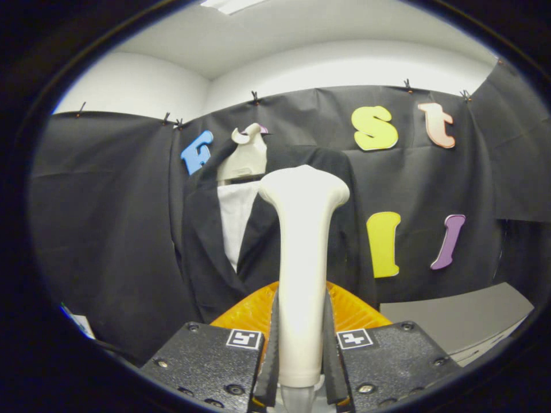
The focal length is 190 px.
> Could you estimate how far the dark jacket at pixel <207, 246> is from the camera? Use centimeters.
Close to 35.0 centimeters.
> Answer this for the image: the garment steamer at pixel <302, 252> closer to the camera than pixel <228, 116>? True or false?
True
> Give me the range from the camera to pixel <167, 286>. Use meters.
It's about 0.835 meters away.
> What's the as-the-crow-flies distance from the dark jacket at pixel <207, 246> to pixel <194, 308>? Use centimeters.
Roughly 28.0 centimeters.
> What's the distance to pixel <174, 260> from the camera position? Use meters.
Looks like 0.936 meters.
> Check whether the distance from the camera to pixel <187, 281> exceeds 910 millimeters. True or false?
False
